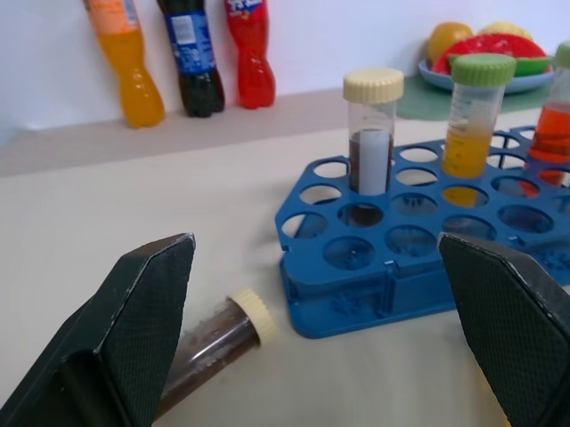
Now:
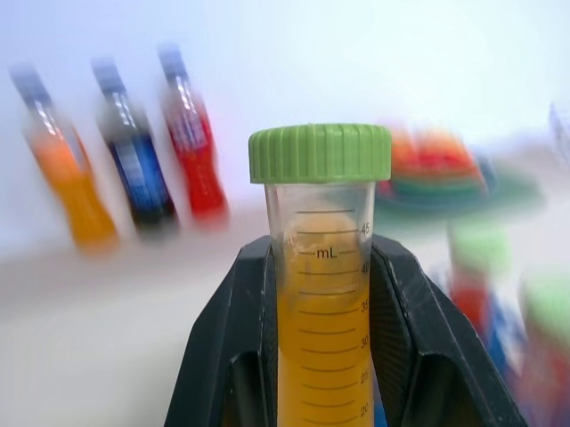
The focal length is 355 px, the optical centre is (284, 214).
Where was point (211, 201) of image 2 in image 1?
[260, 81]
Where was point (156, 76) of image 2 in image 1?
out of view
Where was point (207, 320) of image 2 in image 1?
on the gripper
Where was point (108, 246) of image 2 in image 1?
[154, 118]
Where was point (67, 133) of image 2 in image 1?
out of view
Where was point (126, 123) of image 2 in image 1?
out of view
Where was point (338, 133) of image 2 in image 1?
moved
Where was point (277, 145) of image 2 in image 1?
moved
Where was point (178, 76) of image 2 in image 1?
out of view
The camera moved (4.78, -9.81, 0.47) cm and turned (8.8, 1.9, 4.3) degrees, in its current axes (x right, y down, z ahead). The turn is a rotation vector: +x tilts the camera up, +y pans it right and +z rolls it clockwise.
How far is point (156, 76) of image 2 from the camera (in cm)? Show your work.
Same point in image 1: out of view, so can't triangulate
Depth ~ 50.8 cm
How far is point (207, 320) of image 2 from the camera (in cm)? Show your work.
Same point in image 1: it moves with the camera, so can't triangulate
Depth ~ 6.7 cm
